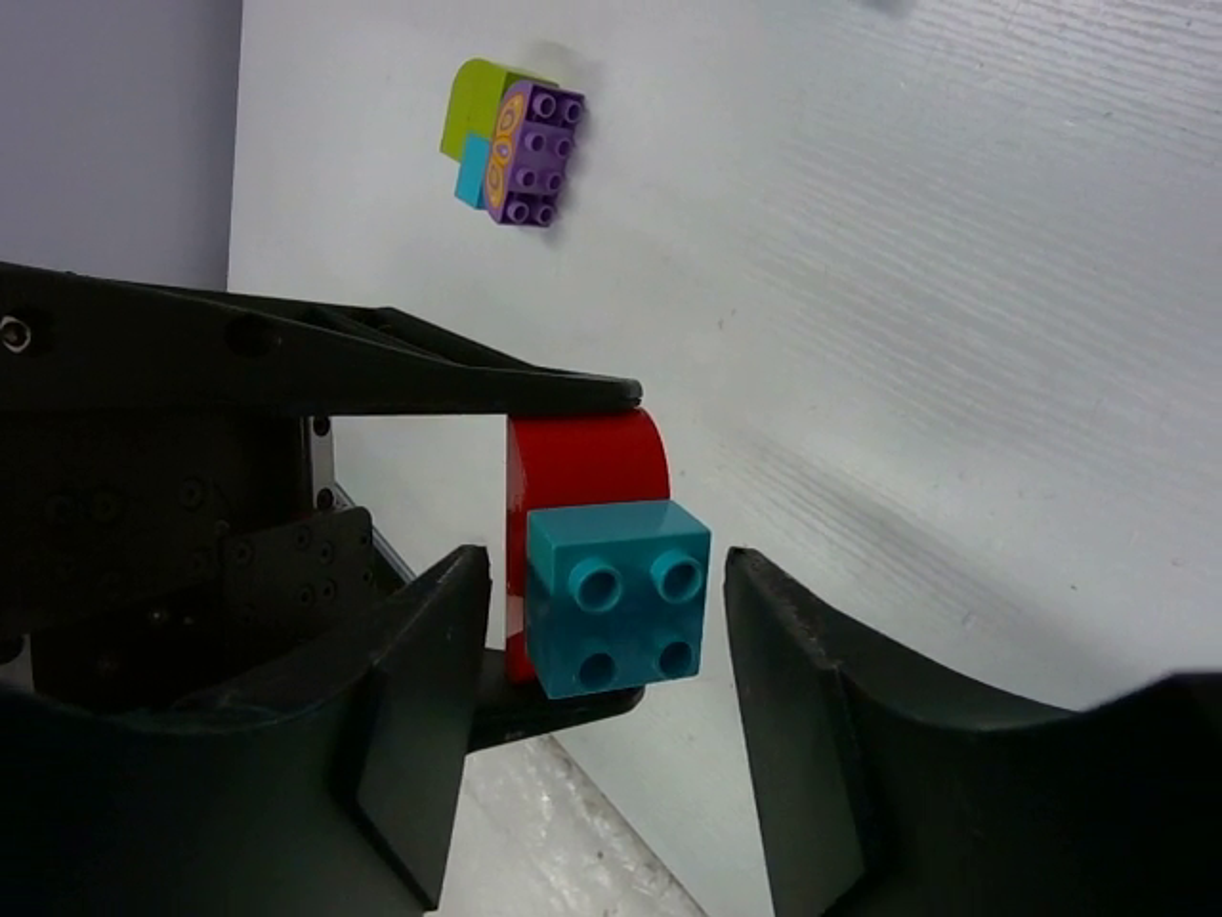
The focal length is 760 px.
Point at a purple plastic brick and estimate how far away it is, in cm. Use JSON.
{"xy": [541, 115], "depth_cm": 33.2}
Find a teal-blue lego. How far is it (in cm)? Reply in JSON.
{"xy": [617, 577], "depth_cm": 13.4}
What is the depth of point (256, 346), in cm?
13.8
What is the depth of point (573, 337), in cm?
36.9
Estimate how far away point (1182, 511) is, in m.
0.209
